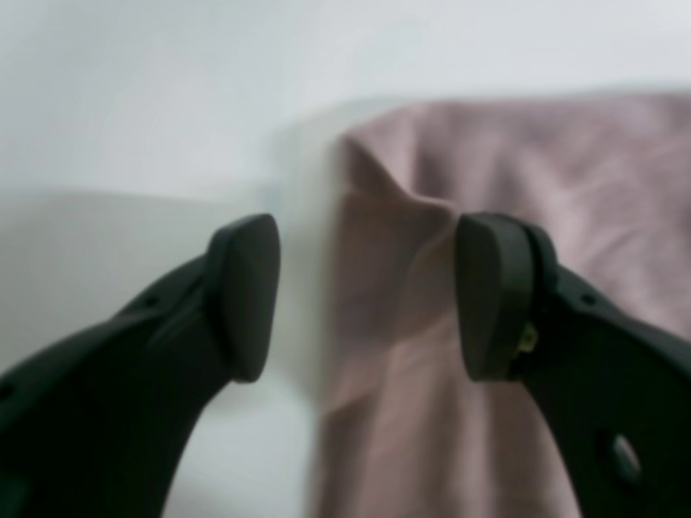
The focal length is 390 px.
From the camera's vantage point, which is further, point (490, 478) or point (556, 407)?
point (490, 478)

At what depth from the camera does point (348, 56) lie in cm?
11.9

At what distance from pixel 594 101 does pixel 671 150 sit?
0.03 metres

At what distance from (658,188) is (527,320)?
90 millimetres

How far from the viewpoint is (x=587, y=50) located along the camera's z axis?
11.7 cm

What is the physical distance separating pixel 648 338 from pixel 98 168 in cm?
14.7

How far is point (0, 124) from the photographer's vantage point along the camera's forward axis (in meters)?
0.12

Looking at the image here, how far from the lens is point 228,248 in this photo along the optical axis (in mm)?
85

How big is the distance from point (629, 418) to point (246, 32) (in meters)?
0.13

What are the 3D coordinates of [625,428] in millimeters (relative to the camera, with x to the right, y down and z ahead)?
(47, 28, 61)

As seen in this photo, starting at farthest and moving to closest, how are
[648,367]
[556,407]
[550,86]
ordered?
[550,86]
[556,407]
[648,367]

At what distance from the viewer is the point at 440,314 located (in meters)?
0.13

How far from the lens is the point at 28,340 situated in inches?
5.32

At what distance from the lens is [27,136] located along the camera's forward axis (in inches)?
4.94

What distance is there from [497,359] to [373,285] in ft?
0.18

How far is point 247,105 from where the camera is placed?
0.403 feet

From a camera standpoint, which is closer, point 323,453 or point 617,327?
point 617,327

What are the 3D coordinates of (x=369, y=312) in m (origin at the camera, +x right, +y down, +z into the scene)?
(0.008, 0.018, 0.131)

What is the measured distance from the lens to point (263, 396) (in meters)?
0.14

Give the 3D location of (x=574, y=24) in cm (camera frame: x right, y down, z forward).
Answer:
(7.1, -7.3, 11.5)

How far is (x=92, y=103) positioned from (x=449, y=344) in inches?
5.30

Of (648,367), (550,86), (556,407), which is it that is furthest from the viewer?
(550,86)

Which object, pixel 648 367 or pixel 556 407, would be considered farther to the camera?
pixel 556 407
